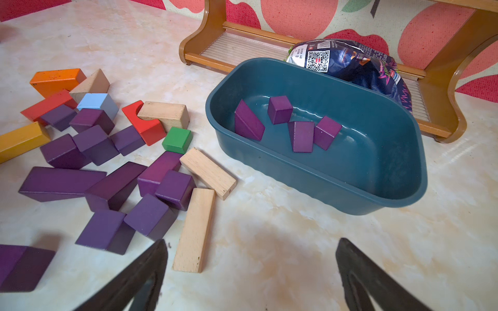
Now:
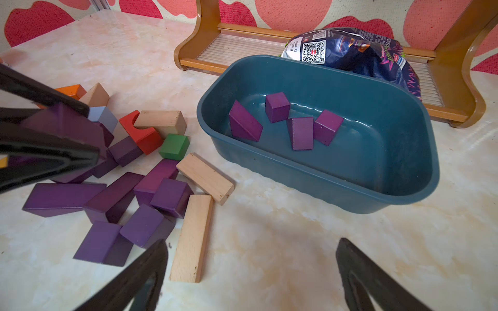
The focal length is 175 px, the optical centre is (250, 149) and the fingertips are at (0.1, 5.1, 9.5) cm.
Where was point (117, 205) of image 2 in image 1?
[119, 194]
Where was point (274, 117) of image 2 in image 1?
[276, 119]
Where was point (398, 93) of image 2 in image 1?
[393, 106]
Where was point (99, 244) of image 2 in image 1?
[103, 230]
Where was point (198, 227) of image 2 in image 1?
[201, 219]
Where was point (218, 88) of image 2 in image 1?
[225, 86]
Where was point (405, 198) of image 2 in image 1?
[397, 202]
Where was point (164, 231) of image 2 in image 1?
[168, 222]
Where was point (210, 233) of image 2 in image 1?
[212, 226]
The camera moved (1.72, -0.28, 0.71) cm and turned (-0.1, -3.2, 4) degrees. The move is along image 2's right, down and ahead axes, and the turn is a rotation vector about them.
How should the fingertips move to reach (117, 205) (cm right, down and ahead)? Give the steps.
In image 1: (119, 194)
Lens distortion: small
With the camera's turn undone = (119, 194) rotated by (0.1, 3.2, -4) degrees = (137, 200)
Disparity in x = 137 − 117 = 20 px
Pixels from centre = 137 − 250 = -113 px
Depth = (focal length × move right − pixels from centre × move ahead) ÷ disparity = (175 × 1.72 − (-113) × 0.71) ÷ 20 = (301 − (-80.23)) ÷ 20 = 381.23 ÷ 20 = 19.1 cm
Right of the camera ≈ -14.5 cm
Down from the camera ≈ 5.7 cm
From the fingertips = (right, down, depth) − fingertips = (-14.5, 5.7, 19.1) − (0.1, 5.1, 9.5) = (-14.6, 0.6, 9.6) cm
Between the fingers? no
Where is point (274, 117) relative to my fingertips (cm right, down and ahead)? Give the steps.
In image 1: (276, 119)
Lens distortion: small
With the camera's turn undone = (276, 119) rotated by (0.1, 3.2, -4) degrees = (284, 116)
Disparity in x = 284 − 274 = 10 px
Pixels from centre = 284 − 250 = 34 px
Depth = (focal length × move right − pixels from centre × move ahead) ÷ disparity = (175 × 1.72 − 34 × 0.71) ÷ 10 = (301 − 24.14) ÷ 10 = 276.86 ÷ 10 = 27.7 cm
Right of the camera ≈ 3.8 cm
Down from the camera ≈ -4.7 cm
From the fingertips = (right, down, depth) − fingertips = (3.8, -4.7, 27.7) − (0.1, 5.1, 9.5) = (3.7, -9.8, 18.2) cm
Between the fingers? no
